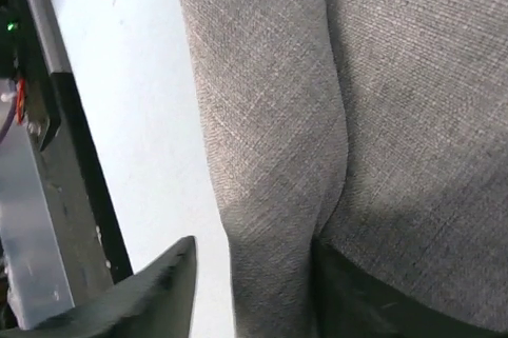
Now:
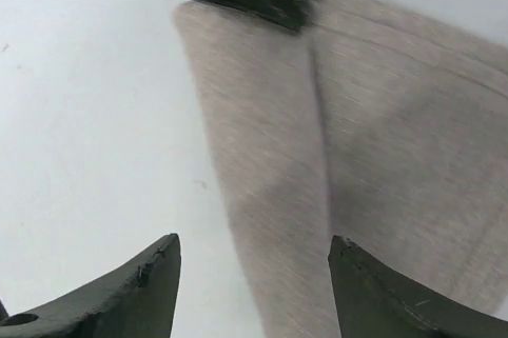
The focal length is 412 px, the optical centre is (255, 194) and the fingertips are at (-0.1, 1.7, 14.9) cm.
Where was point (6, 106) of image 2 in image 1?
[117, 62]
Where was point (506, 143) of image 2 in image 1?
out of view
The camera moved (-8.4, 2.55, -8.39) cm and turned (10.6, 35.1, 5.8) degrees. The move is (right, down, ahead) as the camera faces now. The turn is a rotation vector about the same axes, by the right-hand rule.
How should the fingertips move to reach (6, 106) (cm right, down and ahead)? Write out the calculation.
Same point in image 1: (117, 62)
Lens distortion: small
Without the rotation = (117, 62) rotated by (-10.6, -35.1, -5.8) degrees = (-301, 132)
Disparity in x = -301 - 6 = -307 px
Pixels from centre = -301 - 255 = -556 px
Depth = (focal length × move right - pixels from centre × move ahead) / disparity = (412 × (-8.4) - (-556) × (-8.39)) / (-307) = (-3460.8 - 4664.84) / (-307) = -8125.64 / (-307) = 26.5 cm
Right of the camera ≈ -16.2 cm
Down from the camera ≈ -5.7 cm
Offset = (right, down, depth) - fingertips = (-16.2, -5.7, 26.5) - (-0.1, 1.7, 14.9) = (-16.1, -7.4, 11.6) cm
Between the fingers? no
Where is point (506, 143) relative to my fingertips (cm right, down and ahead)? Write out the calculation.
Same point in image 1: out of view, so can't triangulate
Depth by eye ≈ 20.5 cm
Right of the camera ≈ 12.7 cm
Down from the camera ≈ -2.5 cm
Offset = (right, down, depth) - fingertips = (12.7, -2.5, 20.5) - (-0.1, 1.7, 14.9) = (12.8, -4.2, 5.6) cm
Between the fingers? no
